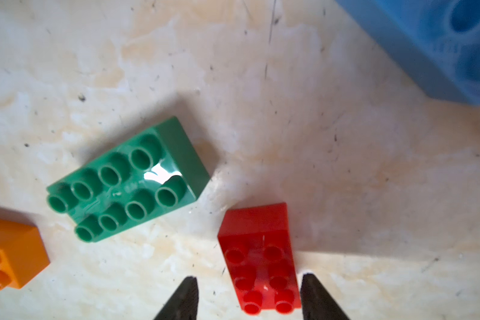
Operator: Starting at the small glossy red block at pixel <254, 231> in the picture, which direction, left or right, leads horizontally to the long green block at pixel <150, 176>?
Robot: left
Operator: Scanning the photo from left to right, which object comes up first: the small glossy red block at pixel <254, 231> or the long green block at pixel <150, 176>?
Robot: the long green block
